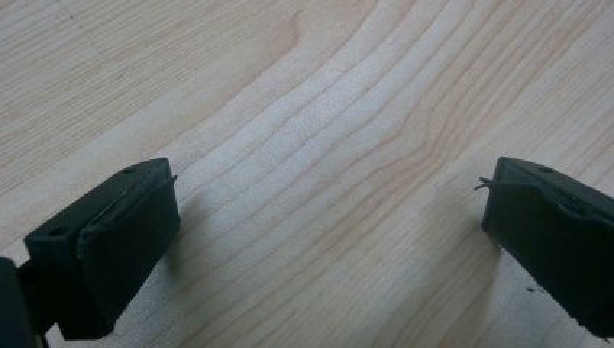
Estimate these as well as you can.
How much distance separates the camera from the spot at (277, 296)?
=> Roughly 0.090m.
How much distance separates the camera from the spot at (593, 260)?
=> Roughly 0.055m.
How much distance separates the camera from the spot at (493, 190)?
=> Roughly 0.080m.
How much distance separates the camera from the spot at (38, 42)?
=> Roughly 0.124m.
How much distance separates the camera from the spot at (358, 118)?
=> Roughly 0.111m.
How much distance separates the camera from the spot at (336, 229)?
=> Roughly 0.097m.
